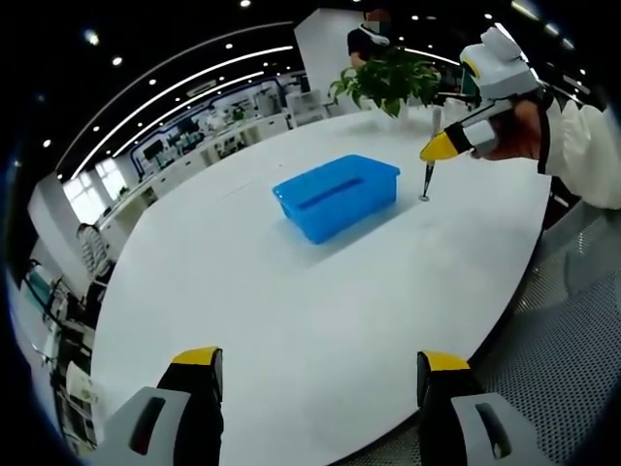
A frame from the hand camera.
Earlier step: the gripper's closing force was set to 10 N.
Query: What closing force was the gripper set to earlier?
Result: 10 N
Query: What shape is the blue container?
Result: It is roughly a rectangular box.
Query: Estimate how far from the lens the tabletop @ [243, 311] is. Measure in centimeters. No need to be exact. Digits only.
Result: 22
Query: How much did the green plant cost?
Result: I can't tell the plant's price from a photo.
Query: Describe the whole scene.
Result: A blue container sits on a large white table in an office-like room, with a leafy green plant farther back. At the right, a hand holds a white device with a yellow tip, and two more yellow-tipped gripper fingers show at the bottom. Behind the table are desks, people and ceiling lights.
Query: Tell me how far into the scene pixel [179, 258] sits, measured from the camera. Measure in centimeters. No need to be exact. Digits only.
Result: 34
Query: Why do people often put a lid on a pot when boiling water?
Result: A lid traps heat, so the water boils sooner.
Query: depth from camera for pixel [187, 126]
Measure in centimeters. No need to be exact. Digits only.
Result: 363
